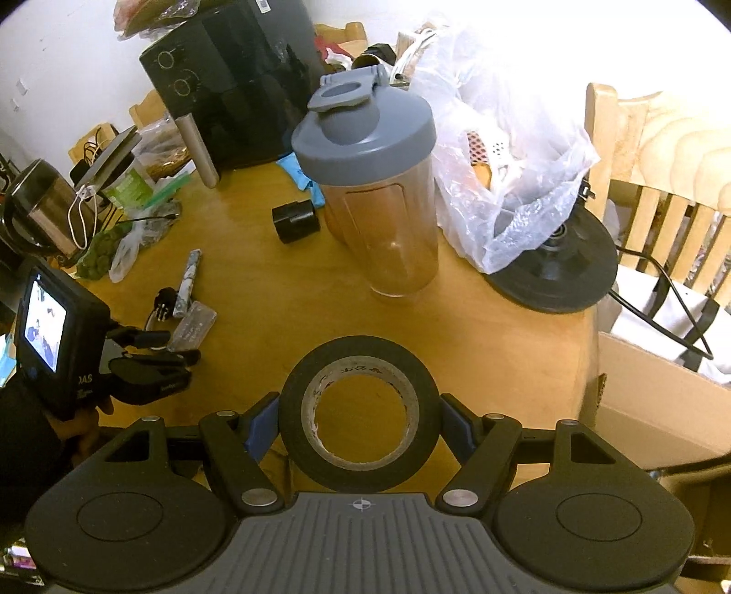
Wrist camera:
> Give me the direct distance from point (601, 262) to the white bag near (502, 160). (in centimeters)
15 cm.
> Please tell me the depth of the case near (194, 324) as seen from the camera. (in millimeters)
354 mm.
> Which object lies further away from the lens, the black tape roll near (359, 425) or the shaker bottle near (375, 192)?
The black tape roll.
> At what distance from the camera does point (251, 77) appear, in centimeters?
38 cm.
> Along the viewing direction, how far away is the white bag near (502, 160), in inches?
12 in.
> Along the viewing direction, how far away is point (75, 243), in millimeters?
544 mm.
